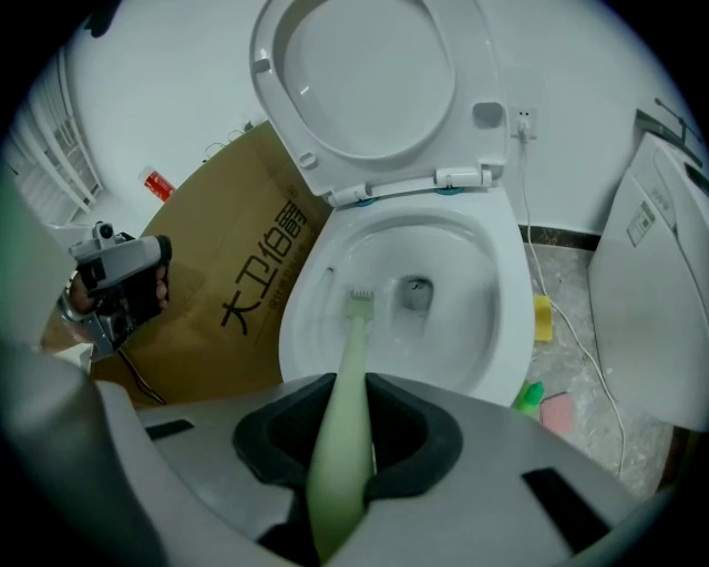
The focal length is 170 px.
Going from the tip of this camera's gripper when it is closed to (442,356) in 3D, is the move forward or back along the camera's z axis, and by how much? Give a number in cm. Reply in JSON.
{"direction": "forward", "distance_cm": 15.4}

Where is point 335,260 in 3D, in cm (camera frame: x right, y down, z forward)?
(-3.8, -6.0, 34.6)

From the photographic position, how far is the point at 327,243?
33.0 cm

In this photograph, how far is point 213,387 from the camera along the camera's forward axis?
0.26 metres

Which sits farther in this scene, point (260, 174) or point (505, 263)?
point (260, 174)

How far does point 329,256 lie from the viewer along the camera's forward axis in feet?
1.09

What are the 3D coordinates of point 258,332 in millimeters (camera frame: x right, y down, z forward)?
(-216, 100, 346)

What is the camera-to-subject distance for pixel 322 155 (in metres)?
0.25

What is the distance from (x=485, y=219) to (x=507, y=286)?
0.360ft

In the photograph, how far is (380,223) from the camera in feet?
1.06

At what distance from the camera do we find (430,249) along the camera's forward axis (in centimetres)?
33.1

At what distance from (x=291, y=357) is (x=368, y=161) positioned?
0.34m

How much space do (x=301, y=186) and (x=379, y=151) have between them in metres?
0.26

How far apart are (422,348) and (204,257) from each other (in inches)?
17.86

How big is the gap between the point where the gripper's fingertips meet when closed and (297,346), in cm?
16.2

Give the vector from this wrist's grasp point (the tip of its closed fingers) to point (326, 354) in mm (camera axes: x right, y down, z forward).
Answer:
(-41, 64, 177)

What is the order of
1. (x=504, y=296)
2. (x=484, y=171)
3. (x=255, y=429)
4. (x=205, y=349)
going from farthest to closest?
(x=205, y=349) → (x=484, y=171) → (x=504, y=296) → (x=255, y=429)

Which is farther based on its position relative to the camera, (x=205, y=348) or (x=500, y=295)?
(x=205, y=348)

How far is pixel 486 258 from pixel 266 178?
18.53 inches

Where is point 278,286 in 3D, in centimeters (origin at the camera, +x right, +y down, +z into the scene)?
(-18.1, -0.7, 38.6)

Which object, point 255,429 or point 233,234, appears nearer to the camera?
point 255,429

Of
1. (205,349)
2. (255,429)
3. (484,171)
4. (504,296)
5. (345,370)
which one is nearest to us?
(255,429)

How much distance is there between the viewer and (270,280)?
1.209 ft

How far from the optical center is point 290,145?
24.7 centimetres

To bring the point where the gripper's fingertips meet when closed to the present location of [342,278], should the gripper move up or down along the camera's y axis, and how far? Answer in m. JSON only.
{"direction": "up", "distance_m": 0.076}

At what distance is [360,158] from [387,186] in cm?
7.5

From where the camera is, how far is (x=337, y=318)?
33.4 centimetres
